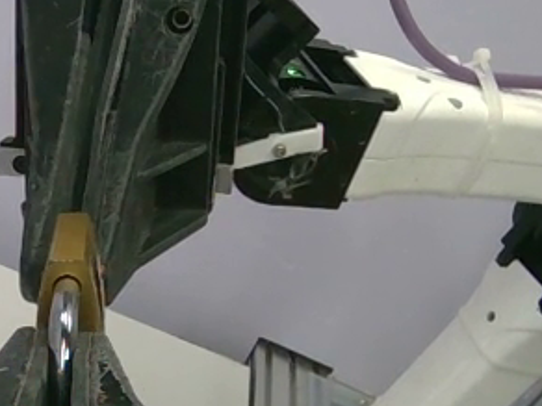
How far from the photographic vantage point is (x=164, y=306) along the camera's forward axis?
914mm

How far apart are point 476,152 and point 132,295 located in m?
0.567

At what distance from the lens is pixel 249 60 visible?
34.2cm

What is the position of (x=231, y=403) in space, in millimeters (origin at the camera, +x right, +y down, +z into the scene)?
(-43, 209, 838)

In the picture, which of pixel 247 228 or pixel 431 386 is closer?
pixel 431 386

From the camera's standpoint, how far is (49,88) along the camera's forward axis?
20.3 centimetres

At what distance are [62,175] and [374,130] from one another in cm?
20.7

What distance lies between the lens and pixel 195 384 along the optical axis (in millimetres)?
833

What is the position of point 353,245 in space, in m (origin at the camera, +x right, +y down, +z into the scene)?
(0.081, 0.046, 0.883)

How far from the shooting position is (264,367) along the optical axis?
2.984 feet

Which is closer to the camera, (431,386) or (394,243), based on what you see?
(431,386)

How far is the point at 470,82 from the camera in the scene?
431 millimetres

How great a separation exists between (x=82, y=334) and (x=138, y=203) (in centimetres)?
8.9

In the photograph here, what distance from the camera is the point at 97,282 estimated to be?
15.9 cm

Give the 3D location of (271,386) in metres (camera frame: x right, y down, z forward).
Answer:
(-0.002, 0.200, 0.885)

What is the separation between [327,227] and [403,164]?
0.477 m

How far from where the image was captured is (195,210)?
0.247 metres

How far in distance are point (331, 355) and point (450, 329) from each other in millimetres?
397

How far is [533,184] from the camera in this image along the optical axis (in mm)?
443

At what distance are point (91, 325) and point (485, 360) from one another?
0.436 metres
